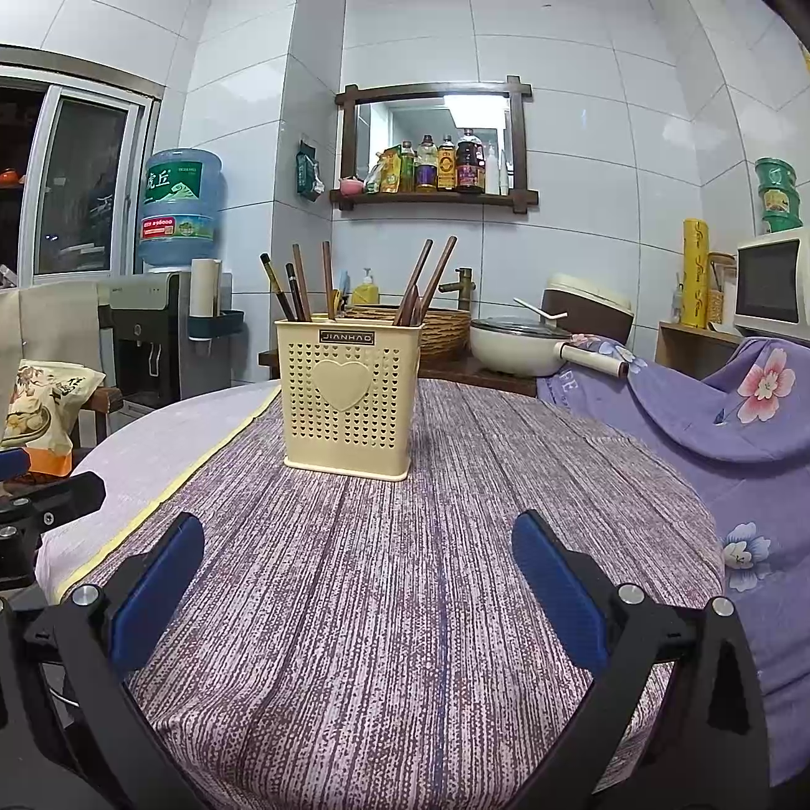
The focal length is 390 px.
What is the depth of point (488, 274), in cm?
123.8
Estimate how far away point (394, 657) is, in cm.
17.4
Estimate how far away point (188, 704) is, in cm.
13.0
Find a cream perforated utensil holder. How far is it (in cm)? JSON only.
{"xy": [348, 375], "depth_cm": 35.8}
